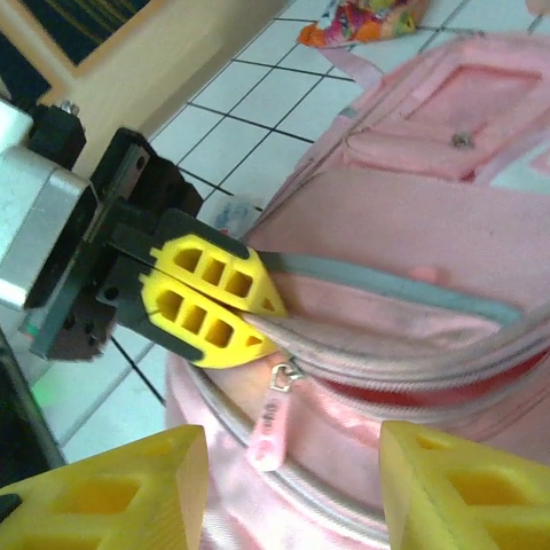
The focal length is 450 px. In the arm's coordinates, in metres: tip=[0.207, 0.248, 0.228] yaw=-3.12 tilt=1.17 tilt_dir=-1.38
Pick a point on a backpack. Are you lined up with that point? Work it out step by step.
Backpack: at (463, 217)
Spot straight below the gripper: (383, 518)
Error right in the image: about 0.058 m
Error up in the image: about 0.134 m
Image right, in the arm's axes = (cos(yaw), sin(yaw)) = (cos(-3.12), sin(-3.12)) = (-1.000, -0.022)
Image up, in the arm's axes = (-sin(yaw), cos(yaw)) = (0.022, -1.000)
Move = error right * image right + error up * image up = 0.058 * (-1.000, -0.022) + 0.134 * (0.022, -1.000) = (-0.055, -0.135) m
Target = tip + move = (0.207, 0.248) + (-0.055, -0.135) = (0.152, 0.113) m
Length of the move = sqrt((-0.055)^2 + (-0.135)^2) = 0.146 m
Lined up (within 0.02 m)? 0.146 >= 0.02, so no
